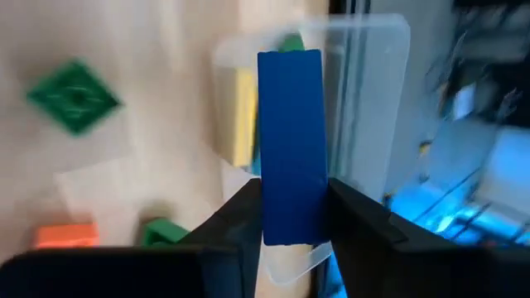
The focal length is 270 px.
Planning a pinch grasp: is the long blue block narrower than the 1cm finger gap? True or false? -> false
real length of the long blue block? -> 6.7cm
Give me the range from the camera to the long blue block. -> 9.5cm
